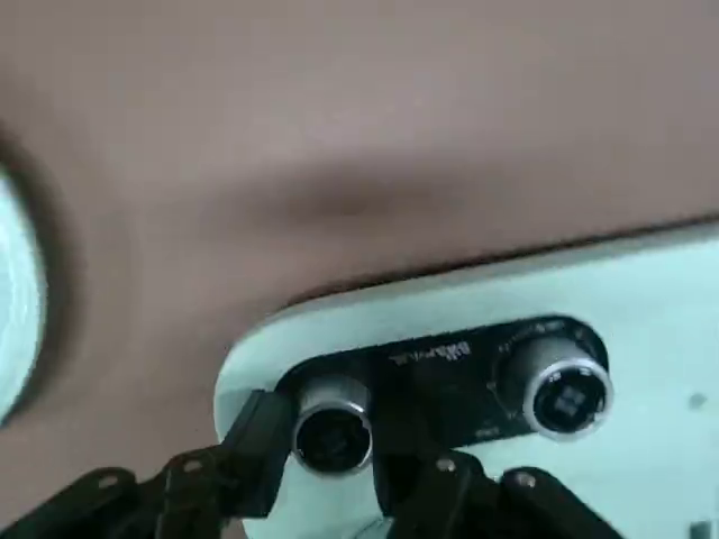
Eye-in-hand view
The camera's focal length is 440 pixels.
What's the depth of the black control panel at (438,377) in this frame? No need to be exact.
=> Around 6 inches.
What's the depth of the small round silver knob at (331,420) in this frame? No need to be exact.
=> Around 6 inches.
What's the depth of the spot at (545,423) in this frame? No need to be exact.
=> Around 6 inches.
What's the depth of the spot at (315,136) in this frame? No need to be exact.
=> Around 8 inches.
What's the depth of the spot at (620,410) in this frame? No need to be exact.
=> Around 7 inches.
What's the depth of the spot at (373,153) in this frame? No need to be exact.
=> Around 8 inches.
